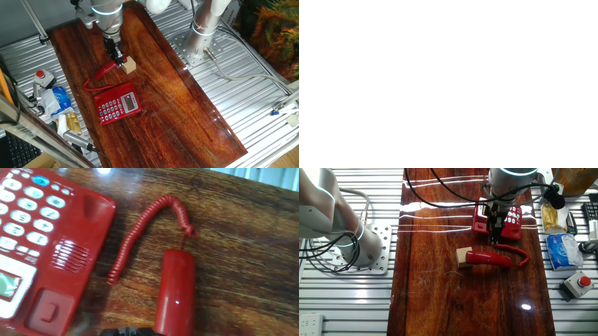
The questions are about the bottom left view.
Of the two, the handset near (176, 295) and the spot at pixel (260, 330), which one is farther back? spot at pixel (260, 330)
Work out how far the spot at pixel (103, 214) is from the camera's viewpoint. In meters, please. 0.398
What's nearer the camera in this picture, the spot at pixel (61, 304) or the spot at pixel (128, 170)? spot at pixel (61, 304)
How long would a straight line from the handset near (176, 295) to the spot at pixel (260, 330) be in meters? 0.161
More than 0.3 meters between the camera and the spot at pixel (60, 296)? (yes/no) Yes.
